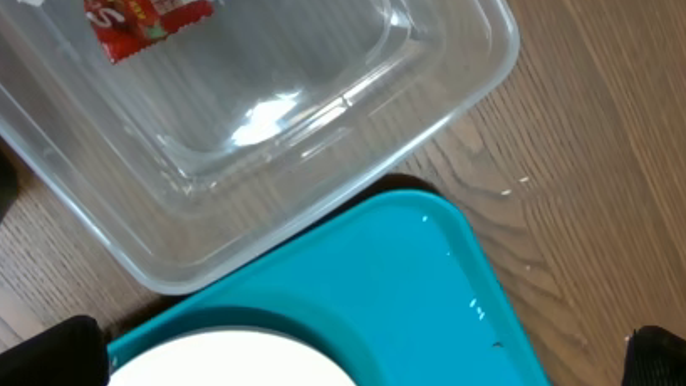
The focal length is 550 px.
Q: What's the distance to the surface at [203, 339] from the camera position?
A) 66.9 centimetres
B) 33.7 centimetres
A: B) 33.7 centimetres
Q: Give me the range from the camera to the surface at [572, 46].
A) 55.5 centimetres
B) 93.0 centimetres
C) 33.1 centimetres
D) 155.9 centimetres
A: C) 33.1 centimetres
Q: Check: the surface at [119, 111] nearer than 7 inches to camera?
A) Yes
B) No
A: B) No
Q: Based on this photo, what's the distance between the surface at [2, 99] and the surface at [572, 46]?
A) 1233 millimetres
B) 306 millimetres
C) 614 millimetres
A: B) 306 millimetres
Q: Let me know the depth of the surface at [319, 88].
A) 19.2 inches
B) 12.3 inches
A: B) 12.3 inches
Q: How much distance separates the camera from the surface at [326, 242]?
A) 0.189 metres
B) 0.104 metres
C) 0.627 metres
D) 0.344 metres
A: D) 0.344 metres
